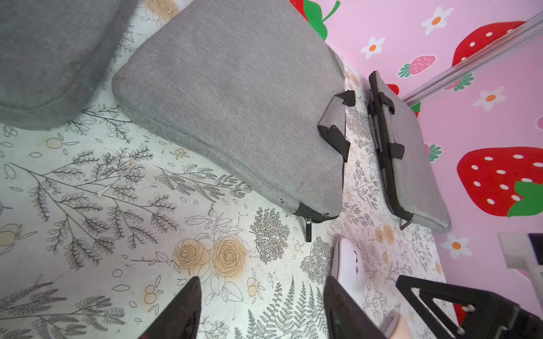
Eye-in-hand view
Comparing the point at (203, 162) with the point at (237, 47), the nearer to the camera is the point at (203, 162).
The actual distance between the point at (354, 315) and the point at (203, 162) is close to nineteen centimetres.
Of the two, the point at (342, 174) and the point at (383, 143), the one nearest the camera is the point at (342, 174).
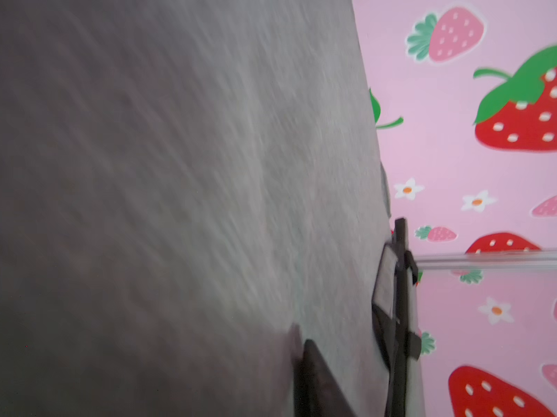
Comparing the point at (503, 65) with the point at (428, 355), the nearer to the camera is the point at (503, 65).
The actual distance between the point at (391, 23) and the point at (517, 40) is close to seventeen centimetres.
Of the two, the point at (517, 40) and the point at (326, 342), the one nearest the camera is the point at (326, 342).
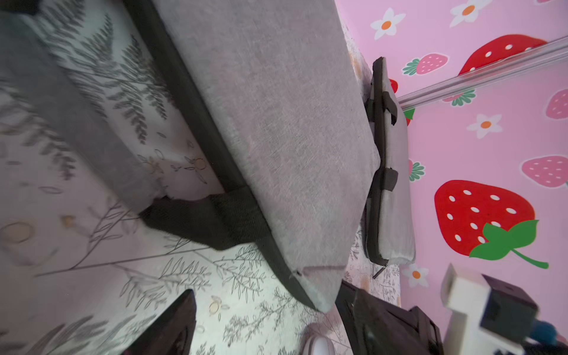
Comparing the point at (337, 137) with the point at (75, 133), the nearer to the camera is the point at (75, 133).
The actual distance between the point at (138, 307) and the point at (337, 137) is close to twenty-one centimetres.
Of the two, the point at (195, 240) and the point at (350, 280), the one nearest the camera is the point at (195, 240).
